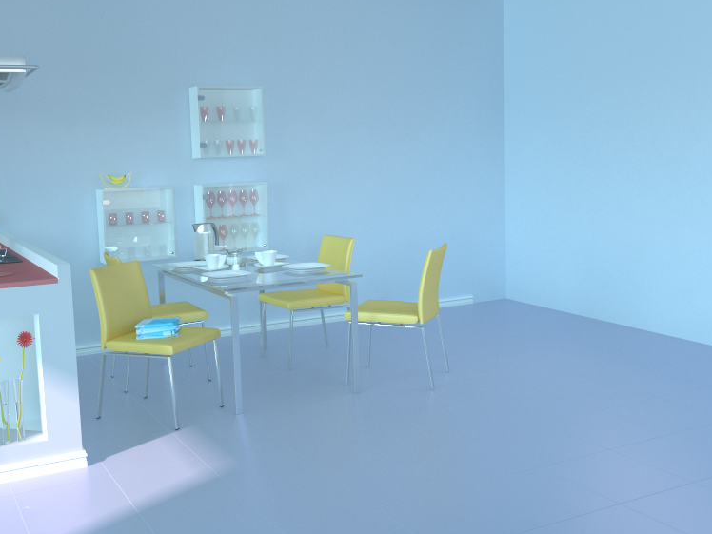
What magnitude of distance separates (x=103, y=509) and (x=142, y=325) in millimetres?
1112

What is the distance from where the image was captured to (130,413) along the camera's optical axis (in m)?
3.95

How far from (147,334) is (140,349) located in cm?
11

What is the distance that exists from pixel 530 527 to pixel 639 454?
2.72 ft

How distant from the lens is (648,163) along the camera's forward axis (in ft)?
17.6

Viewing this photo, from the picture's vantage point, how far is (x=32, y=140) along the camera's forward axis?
4901mm

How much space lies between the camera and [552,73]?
608 cm

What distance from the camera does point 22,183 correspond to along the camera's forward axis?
193 inches

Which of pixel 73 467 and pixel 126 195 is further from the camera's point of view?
pixel 126 195

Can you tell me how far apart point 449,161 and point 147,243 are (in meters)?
2.44

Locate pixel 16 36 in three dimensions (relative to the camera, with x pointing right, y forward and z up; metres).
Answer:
(-1.98, 4.80, 1.34)

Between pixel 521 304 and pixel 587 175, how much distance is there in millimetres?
1186

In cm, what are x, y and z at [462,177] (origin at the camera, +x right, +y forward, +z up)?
(81, 647, 68)

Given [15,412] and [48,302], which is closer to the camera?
[48,302]

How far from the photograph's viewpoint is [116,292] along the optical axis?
3.92 metres

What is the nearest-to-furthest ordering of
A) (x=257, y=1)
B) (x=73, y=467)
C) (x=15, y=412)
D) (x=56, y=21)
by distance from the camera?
(x=73, y=467), (x=15, y=412), (x=56, y=21), (x=257, y=1)

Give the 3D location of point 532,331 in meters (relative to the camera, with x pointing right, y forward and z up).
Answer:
(1.14, 5.55, -0.42)

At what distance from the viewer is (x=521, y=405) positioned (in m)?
3.97

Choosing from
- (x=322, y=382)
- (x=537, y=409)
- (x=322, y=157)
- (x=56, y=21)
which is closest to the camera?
(x=537, y=409)

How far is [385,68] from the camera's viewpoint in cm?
604

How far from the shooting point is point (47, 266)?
336cm

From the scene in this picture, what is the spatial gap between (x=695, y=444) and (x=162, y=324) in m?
2.30

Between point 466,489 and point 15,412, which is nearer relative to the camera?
point 466,489
